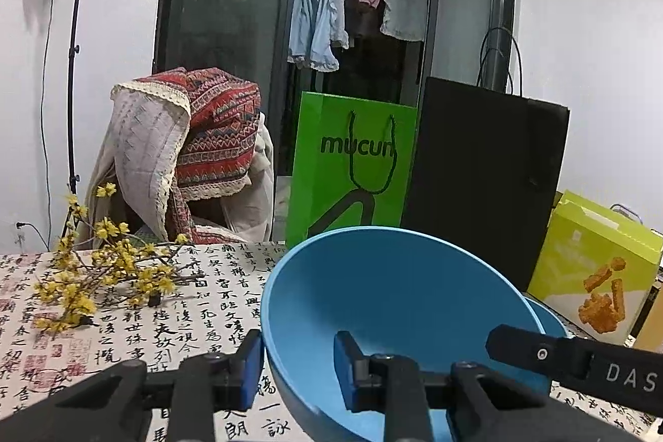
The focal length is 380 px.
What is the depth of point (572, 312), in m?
0.517
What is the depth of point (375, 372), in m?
0.107
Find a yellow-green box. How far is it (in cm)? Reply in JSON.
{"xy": [598, 262], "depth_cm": 47.0}
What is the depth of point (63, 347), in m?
0.366
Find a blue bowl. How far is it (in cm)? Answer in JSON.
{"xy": [410, 293], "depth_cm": 23.3}
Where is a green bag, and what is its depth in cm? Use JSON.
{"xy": [354, 145], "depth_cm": 55.8}
